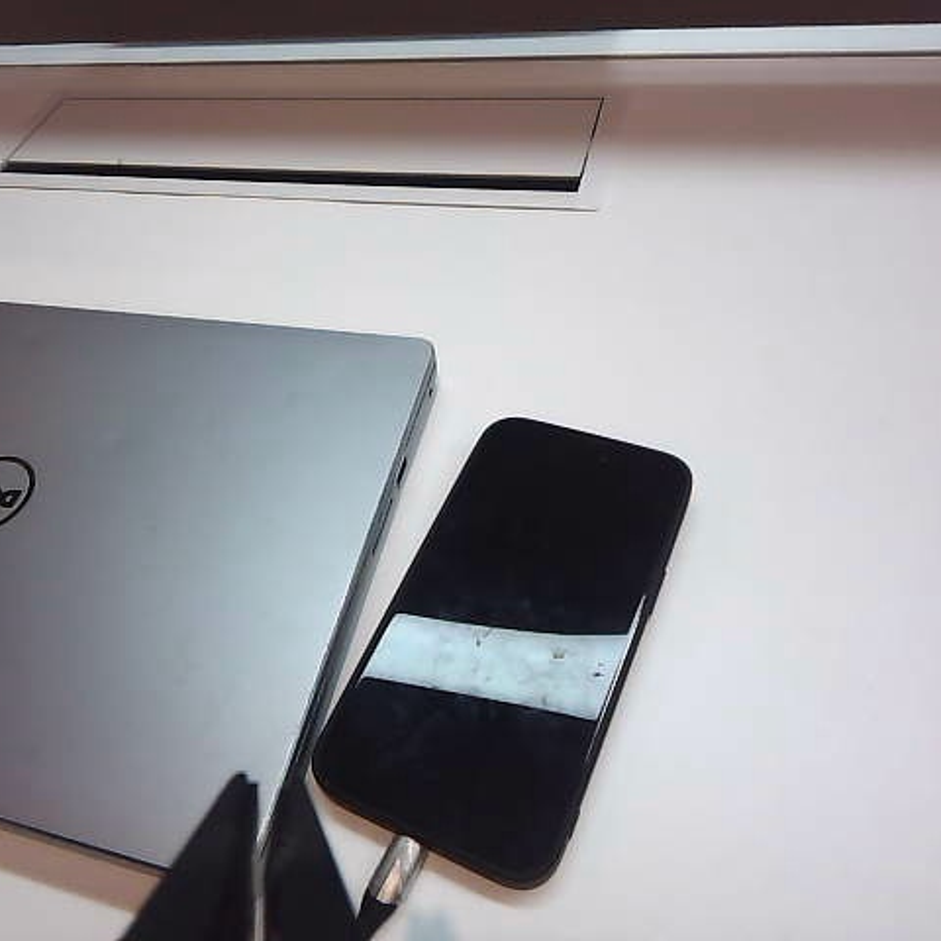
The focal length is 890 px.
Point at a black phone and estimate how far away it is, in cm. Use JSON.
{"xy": [512, 636], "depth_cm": 29.6}
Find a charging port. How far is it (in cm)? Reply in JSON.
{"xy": [412, 840], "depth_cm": 26.6}
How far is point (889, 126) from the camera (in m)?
0.457
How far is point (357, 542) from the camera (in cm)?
31.9
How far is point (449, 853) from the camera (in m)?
0.258
